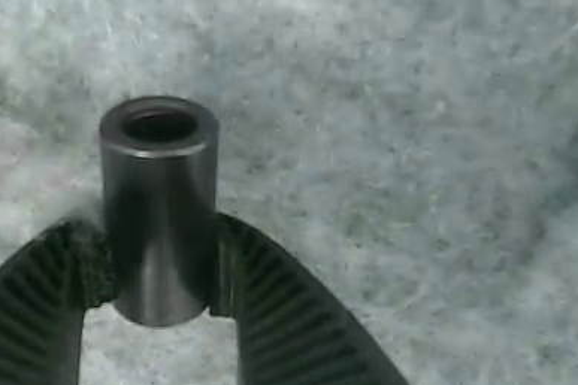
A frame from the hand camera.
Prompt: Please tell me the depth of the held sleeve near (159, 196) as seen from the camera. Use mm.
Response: about 104mm

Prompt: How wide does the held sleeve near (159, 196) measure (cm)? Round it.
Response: about 2cm

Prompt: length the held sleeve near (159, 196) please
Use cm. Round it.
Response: about 4cm

